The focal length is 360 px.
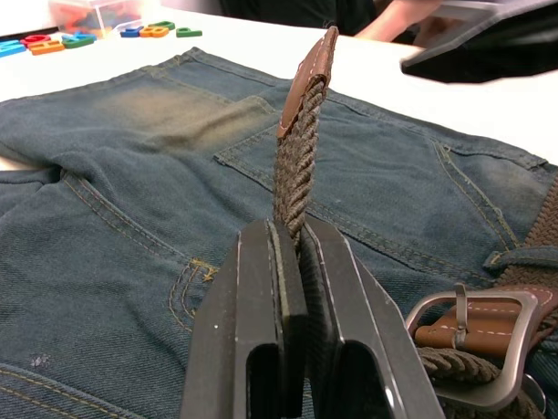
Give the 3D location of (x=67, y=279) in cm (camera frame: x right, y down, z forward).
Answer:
(-11.5, 3.8, 19.4)

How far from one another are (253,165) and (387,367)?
236mm

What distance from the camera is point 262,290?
6.5 cm

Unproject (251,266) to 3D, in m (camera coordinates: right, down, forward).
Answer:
(-0.005, 0.011, 0.070)

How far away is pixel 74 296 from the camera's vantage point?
0.187m

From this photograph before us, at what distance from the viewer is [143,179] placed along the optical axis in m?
0.247

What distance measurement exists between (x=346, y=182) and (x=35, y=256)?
204 millimetres

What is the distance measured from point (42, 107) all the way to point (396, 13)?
0.729m

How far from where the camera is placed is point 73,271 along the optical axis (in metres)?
0.198

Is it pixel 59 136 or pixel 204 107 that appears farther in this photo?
pixel 204 107

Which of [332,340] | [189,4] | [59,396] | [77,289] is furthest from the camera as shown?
[189,4]

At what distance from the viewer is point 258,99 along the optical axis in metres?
0.371

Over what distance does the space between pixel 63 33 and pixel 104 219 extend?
0.581 m

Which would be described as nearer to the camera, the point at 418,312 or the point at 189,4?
the point at 418,312

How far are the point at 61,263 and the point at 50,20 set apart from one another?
0.642 m

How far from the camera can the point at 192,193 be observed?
0.246 meters

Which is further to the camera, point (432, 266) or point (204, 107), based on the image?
point (204, 107)

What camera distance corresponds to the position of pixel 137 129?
12.92 inches

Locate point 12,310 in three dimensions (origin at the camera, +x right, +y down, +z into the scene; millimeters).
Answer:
(-135, 51, 179)

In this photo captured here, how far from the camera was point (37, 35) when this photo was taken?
620 mm

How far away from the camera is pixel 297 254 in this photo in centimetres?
8.2

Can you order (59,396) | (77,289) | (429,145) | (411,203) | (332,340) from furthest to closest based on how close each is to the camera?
(429,145), (411,203), (77,289), (59,396), (332,340)

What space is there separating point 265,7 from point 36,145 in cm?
73.3
